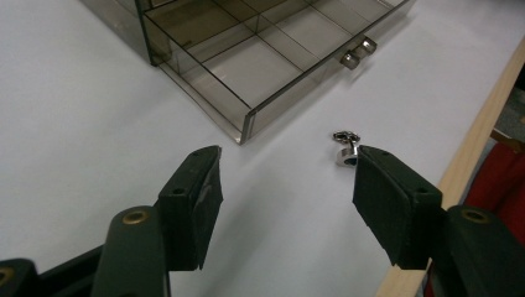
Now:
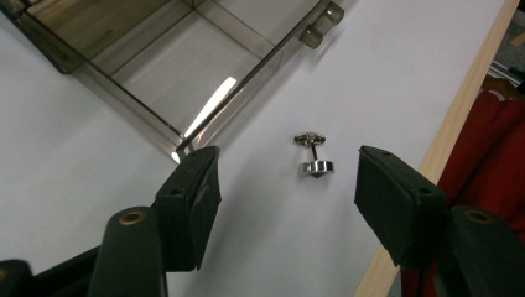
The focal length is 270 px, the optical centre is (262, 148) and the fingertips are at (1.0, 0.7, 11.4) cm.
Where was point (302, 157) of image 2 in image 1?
[340, 150]
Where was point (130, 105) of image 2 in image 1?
[203, 92]
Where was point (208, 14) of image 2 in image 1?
[268, 38]
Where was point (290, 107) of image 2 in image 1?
[329, 112]
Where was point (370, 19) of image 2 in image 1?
[397, 57]
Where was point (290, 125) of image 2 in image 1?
[329, 126]
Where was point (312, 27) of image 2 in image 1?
[351, 53]
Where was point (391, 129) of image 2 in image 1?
[416, 141]
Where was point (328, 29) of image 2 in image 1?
[363, 56]
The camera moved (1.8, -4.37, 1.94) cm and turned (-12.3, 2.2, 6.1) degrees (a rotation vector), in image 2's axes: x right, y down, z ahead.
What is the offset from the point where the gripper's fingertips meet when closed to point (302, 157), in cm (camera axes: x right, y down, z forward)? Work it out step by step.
Same point in image 1: (340, 150)
Lens distortion: small
Without the rotation = (340, 150) rotated by (12.3, -2.2, -6.1) degrees = (327, 84)
Disparity in y = 84 - 157 = -73 px
Pixels from centre = 84 - 148 = -64 px
Depth = (focal length · move down - pixels from centre · move ahead) / disparity = (270 · (-4.37) - (-64) · 1.94) / (-73) = (-1179.9 - (-124.16)) / (-73) = -1055.74 / (-73) = 14.5 cm
Right of the camera = (x - centre x) · depth / focal length = (302 - 262) · 14.5 / 270 = 2.1 cm
Down from the camera = (y - centre y) · depth / focal length = (157 - 148) · 14.5 / 270 = 0.5 cm
From the fingertips = (right, down, depth) - fingertips = (2.1, 0.5, 14.5) - (1.0, 0.7, 11.4) = (1.1, -0.2, 3.1) cm
Between the fingers? no
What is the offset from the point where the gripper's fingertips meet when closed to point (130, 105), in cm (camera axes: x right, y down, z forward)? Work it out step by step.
Same point in image 1: (203, 92)
Lens distortion: small
Without the rotation = (203, 92) rotated by (12.3, -2.2, -6.1) degrees = (178, 35)
Disparity in y = 35 - 105 = -70 px
Pixels from centre = 35 - 148 = -113 px
Depth = (focal length · move down - pixels from centre · move ahead) / disparity = (270 · (-4.37) - (-113) · 1.94) / (-70) = (-1179.9 - (-219.22)) / (-70) = -960.68 / (-70) = 13.7 cm
Right of the camera = (x - centre x) · depth / focal length = (130 - 262) · 13.7 / 270 = -6.7 cm
Down from the camera = (y - centre y) · depth / focal length = (105 - 148) · 13.7 / 270 = -2.2 cm
From the fingertips = (right, down, depth) - fingertips = (-6.7, -2.2, 13.7) - (1.0, 0.7, 11.4) = (-7.7, -2.9, 2.3) cm
Between the fingers? no
